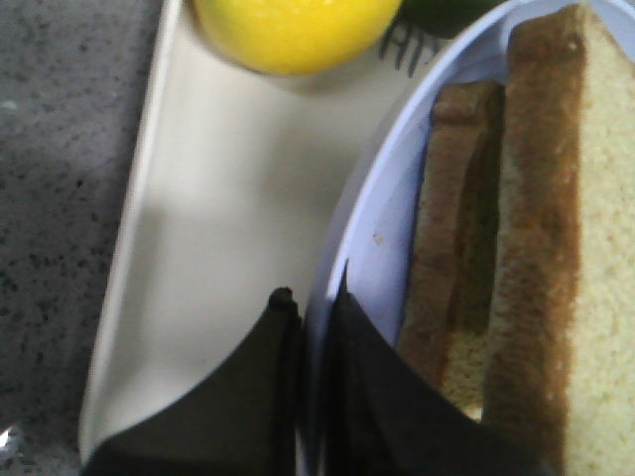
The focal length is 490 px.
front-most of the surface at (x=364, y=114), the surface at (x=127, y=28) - the surface at (x=127, y=28)
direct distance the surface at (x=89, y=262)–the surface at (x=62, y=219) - 0.6 inches
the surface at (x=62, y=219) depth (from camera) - 5.4 inches
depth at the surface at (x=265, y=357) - 3.3 inches
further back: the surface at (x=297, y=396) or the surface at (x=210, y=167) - the surface at (x=210, y=167)
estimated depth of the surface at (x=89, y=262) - 5.5 inches
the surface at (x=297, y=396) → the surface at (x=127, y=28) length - 4.8 inches
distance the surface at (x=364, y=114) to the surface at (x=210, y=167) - 3.4 inches
